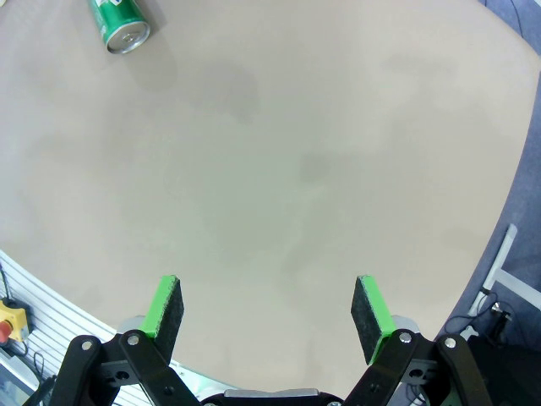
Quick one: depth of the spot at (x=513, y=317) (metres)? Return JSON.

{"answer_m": 1.191}

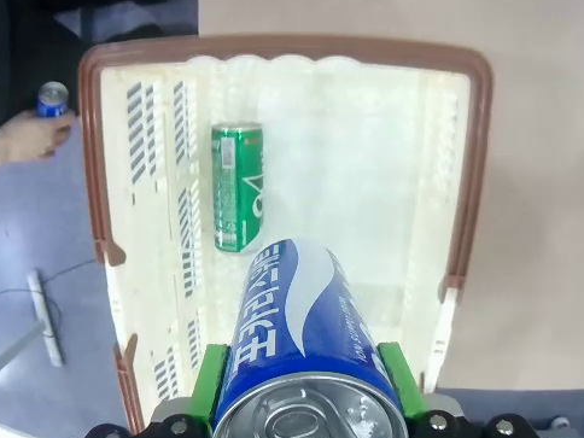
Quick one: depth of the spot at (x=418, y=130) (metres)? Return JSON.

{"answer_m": 0.421}

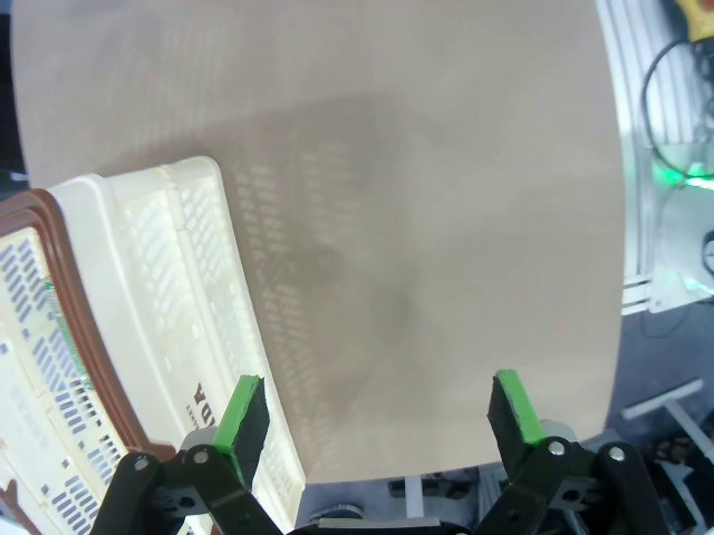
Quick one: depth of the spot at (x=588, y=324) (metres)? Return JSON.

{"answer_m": 0.355}

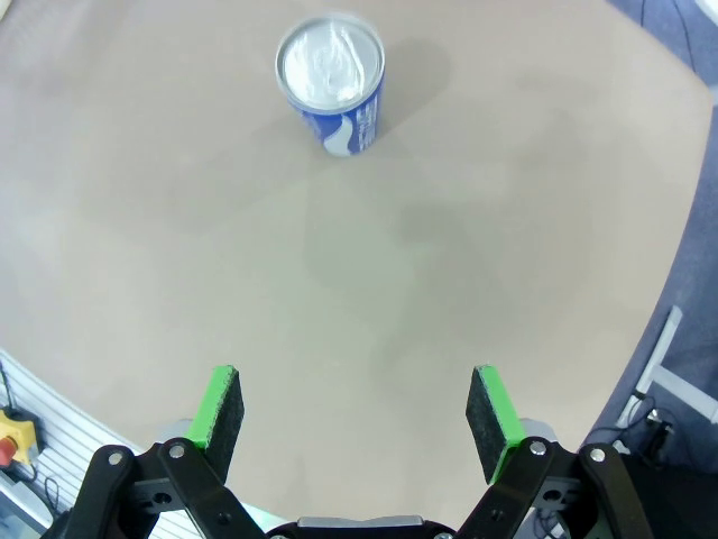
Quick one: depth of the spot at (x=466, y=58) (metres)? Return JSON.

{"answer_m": 0.303}

